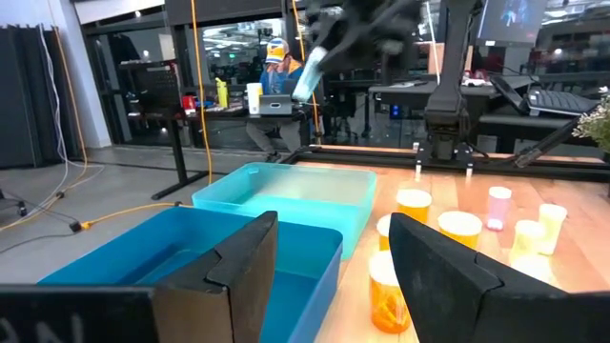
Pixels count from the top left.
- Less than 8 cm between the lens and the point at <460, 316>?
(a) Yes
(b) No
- a
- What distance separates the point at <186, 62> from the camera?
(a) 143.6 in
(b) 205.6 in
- a
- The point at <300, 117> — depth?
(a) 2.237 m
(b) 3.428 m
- a
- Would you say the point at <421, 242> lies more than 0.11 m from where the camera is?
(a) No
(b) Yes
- a
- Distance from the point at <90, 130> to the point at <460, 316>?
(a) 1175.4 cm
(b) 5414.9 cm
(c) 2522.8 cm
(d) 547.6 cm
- d
